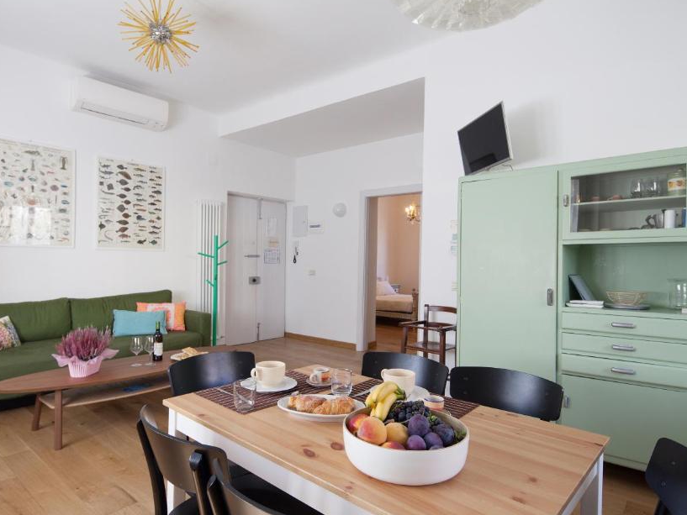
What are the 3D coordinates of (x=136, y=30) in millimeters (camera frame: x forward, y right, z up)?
(3254, -1601, 1758)

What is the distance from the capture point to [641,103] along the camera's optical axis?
2591 mm

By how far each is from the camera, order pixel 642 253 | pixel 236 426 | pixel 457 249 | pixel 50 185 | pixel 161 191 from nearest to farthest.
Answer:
pixel 236 426
pixel 642 253
pixel 457 249
pixel 50 185
pixel 161 191

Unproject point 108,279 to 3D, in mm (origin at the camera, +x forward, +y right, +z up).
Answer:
(4440, -2453, -226)

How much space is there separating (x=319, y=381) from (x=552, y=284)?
168 cm

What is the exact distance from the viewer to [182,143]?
5058 mm

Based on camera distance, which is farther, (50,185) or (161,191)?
(161,191)

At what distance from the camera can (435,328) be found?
3.31 meters

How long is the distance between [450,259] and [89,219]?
140 inches

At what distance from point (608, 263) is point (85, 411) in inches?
156

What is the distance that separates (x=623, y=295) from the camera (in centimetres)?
248

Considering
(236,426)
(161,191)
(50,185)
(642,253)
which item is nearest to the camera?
(236,426)

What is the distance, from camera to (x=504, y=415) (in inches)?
56.1

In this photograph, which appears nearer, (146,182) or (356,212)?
(146,182)

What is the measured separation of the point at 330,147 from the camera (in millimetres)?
5882

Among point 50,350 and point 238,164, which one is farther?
point 238,164

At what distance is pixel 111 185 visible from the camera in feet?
14.5

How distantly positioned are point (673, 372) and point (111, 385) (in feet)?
12.1

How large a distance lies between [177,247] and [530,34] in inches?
163

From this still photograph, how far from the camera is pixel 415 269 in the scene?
924cm

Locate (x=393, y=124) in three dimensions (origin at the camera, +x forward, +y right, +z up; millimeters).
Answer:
(4858, 580, 1531)

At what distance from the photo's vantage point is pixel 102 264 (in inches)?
173

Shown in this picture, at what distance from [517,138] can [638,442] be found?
2045 mm
